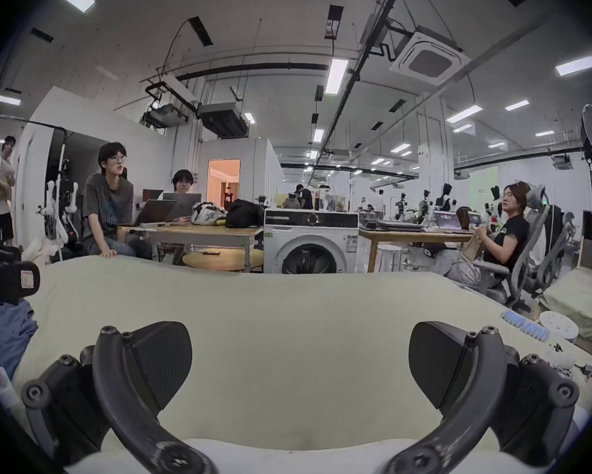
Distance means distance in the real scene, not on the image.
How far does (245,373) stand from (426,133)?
7.25 meters

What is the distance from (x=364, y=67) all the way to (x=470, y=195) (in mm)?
4487

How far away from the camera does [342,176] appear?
7.89m

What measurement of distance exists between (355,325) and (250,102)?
8253 mm

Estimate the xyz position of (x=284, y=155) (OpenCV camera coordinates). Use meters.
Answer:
(-0.530, -3.622, 8.146)

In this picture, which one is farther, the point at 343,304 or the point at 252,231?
the point at 252,231

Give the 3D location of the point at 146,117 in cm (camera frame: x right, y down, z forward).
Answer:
(-420.8, -325.8, 369.7)

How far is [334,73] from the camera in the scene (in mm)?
2670

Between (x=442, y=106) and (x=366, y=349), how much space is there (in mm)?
7900

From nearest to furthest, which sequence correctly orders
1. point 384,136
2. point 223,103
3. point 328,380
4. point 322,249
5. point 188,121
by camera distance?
point 328,380 < point 322,249 < point 223,103 < point 188,121 < point 384,136

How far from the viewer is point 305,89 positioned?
18.248ft

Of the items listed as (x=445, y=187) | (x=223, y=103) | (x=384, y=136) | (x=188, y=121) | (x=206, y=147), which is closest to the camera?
(x=445, y=187)

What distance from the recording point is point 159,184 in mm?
4652

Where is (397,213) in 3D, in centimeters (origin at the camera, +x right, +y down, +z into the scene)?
(333.2, -76.1, 581.4)

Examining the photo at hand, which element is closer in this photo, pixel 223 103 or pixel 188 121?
pixel 223 103

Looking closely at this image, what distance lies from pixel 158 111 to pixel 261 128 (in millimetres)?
4818

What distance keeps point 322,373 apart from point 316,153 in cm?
877.4

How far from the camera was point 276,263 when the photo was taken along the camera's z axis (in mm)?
1188

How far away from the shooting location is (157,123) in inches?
162.72

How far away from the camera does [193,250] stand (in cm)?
168.8

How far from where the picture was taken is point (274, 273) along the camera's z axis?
119.7 centimetres

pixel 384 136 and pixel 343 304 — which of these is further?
pixel 384 136

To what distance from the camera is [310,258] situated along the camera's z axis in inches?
47.80
